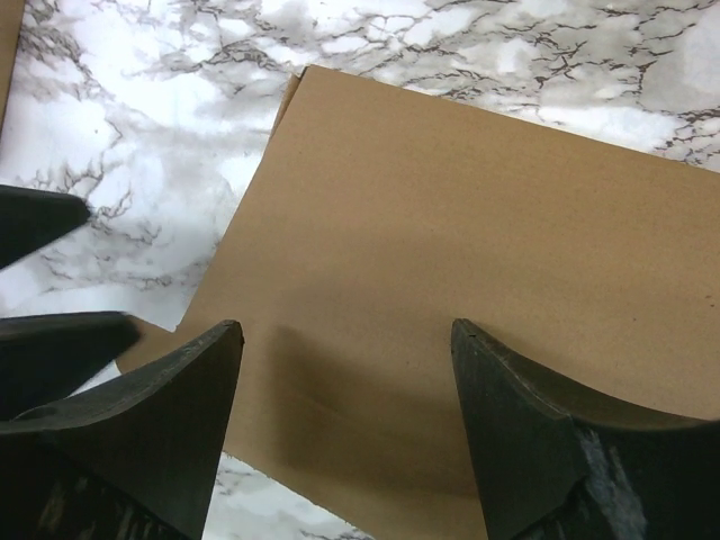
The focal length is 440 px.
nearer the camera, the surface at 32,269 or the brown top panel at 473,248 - The brown top panel at 473,248.
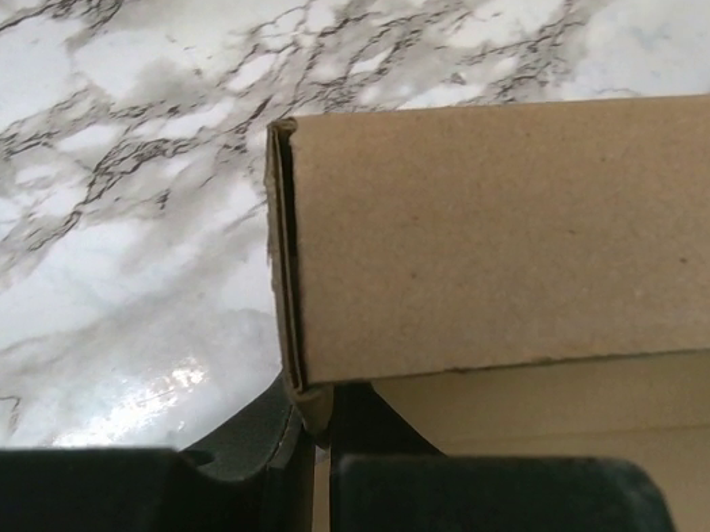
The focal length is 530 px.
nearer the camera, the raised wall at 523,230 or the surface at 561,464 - The surface at 561,464.
